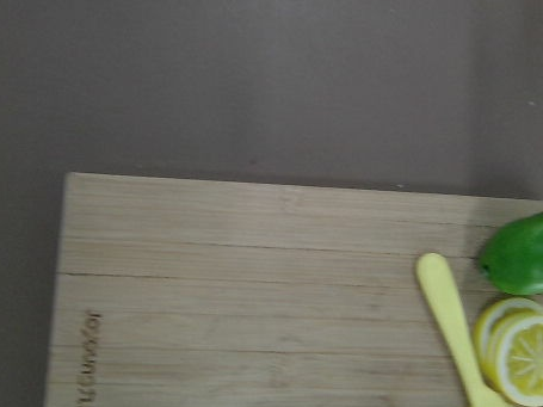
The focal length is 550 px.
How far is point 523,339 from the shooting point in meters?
0.341

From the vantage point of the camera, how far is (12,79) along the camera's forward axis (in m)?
0.367

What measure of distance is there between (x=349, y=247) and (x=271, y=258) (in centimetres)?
5.1

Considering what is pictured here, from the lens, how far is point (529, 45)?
16.13 inches

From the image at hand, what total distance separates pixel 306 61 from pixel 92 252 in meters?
0.196

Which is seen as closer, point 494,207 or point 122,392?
point 122,392

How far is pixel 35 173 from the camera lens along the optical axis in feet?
1.188

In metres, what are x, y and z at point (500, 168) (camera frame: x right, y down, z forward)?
(0.163, -0.025, 0.398)

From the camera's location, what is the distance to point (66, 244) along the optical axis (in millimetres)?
334

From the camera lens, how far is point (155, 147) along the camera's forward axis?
0.374 meters

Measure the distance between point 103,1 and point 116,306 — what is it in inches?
8.22

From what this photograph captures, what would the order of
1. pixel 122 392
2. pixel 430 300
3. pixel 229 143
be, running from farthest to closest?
pixel 229 143, pixel 430 300, pixel 122 392

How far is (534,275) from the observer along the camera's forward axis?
332 millimetres

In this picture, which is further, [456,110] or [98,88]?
[456,110]

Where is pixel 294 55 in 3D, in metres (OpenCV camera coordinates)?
(0.016, -0.105, 0.391)

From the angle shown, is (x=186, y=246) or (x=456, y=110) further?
(x=456, y=110)

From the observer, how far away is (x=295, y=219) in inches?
13.89

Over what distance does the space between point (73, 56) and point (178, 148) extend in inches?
3.75

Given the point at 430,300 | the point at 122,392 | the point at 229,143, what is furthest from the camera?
the point at 229,143

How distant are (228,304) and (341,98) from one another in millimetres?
165

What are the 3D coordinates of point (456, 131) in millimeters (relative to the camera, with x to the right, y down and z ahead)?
(132, -51, 397)

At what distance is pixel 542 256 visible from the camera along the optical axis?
329 millimetres

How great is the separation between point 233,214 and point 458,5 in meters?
0.229
